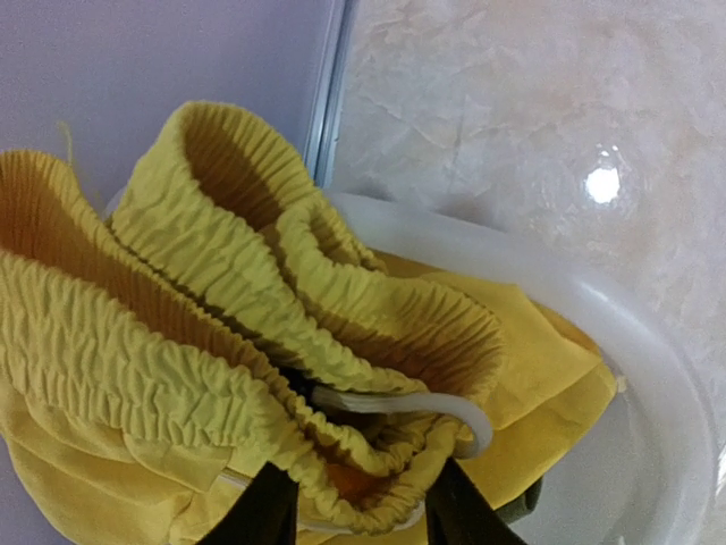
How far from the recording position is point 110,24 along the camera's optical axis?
142mm

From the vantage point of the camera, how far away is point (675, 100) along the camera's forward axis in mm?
159

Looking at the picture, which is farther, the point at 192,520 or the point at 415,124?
the point at 415,124

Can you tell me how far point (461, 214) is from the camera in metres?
0.231

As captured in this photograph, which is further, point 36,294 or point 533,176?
point 533,176

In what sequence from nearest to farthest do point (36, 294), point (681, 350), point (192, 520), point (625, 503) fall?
point (36, 294) → point (192, 520) → point (681, 350) → point (625, 503)

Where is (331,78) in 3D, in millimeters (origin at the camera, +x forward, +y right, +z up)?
(256, -21, 136)

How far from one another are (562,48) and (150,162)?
229mm

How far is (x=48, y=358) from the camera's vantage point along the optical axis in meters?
0.066

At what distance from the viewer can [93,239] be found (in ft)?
0.259

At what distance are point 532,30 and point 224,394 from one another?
248 millimetres

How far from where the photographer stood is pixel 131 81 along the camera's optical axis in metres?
0.163

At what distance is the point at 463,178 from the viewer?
227mm

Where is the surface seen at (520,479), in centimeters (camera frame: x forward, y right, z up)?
(11.0, 5.4, -7.2)

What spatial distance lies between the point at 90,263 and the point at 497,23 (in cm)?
24.7

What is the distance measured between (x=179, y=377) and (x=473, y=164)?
0.665 ft

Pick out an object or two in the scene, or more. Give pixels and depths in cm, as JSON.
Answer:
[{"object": "shorts", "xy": [227, 284], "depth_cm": 8.0}, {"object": "white drawstring", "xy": [408, 400], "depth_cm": 8.2}]

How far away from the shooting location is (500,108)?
0.210 meters
